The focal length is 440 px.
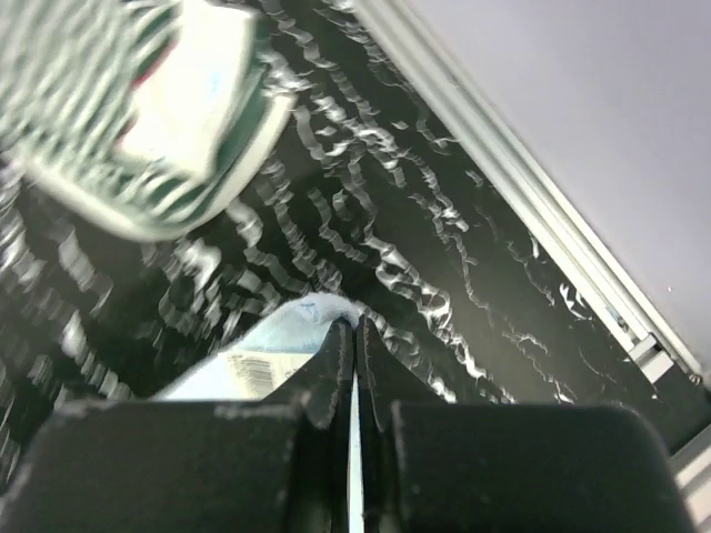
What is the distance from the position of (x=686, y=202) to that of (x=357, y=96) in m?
0.286

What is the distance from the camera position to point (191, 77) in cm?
36.8

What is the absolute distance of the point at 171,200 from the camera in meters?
0.353

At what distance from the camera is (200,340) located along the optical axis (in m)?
0.373

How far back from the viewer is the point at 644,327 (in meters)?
0.387

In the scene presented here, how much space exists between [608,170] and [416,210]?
0.164 meters

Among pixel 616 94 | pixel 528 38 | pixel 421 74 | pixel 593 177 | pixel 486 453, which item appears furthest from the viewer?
pixel 421 74

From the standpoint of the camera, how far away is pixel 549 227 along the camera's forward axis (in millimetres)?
398

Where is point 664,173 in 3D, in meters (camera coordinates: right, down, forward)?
(0.228, -0.073, 0.321)

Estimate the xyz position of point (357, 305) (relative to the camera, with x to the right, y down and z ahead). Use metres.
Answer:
(-0.002, 0.030, 0.381)

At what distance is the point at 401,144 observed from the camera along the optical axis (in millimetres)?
404

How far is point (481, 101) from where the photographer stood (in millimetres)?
416

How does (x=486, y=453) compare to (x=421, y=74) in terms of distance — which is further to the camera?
(x=421, y=74)

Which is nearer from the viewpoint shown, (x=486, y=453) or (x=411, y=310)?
(x=486, y=453)

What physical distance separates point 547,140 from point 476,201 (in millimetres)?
89

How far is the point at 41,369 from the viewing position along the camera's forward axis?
365mm

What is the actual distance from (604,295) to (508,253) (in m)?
0.096
